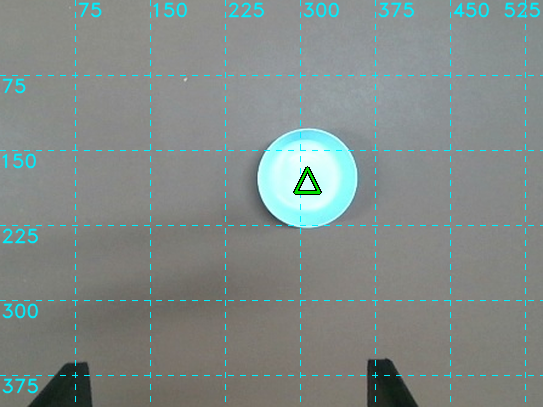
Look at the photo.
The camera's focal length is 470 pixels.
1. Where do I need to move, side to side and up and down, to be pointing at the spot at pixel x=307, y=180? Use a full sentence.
Pointing the fingers straight at the spot at pixel x=307, y=180 calls for a shift of 7.4 cm to the right and 3.1 cm up.
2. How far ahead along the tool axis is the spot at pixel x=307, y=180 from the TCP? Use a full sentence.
The approach depth from the fingertips to the spot at pixel x=307, y=180 is about 43.5 cm.
